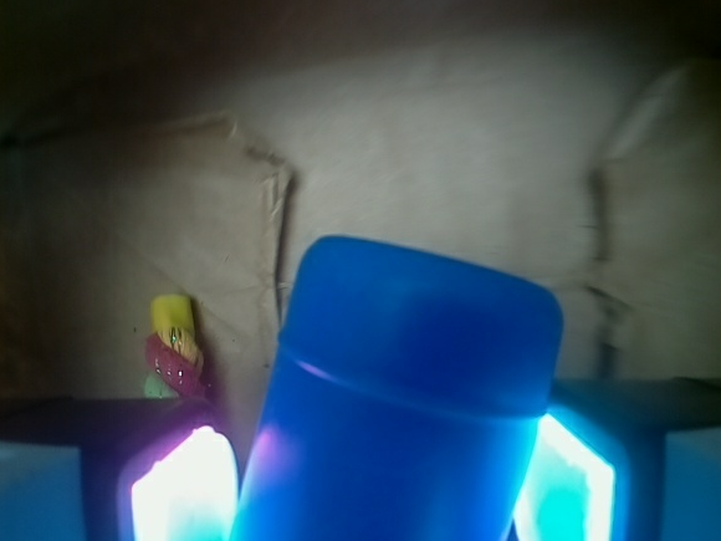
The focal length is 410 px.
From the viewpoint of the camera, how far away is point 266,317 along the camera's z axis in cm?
13.5

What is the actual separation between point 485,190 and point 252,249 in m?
0.078

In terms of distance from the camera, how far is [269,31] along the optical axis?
13.2cm

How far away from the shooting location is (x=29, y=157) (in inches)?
5.24

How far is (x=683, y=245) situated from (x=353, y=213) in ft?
0.361

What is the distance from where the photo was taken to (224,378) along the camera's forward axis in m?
0.137

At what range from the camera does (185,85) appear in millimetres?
132

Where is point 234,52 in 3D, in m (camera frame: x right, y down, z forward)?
(-0.041, -0.072, 0.132)

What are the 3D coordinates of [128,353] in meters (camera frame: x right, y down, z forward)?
(-0.078, 0.028, 0.133)

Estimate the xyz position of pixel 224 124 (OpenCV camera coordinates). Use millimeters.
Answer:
(-45, -48, 133)

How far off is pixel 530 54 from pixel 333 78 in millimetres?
64

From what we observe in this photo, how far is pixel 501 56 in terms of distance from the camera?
0.130m

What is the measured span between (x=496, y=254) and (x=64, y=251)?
14.6cm

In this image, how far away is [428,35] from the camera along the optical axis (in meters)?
0.131

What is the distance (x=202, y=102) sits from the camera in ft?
0.435

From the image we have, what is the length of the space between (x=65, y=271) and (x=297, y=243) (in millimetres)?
81

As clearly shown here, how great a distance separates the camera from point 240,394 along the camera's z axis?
5.33 inches

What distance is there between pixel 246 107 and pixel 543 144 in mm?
97
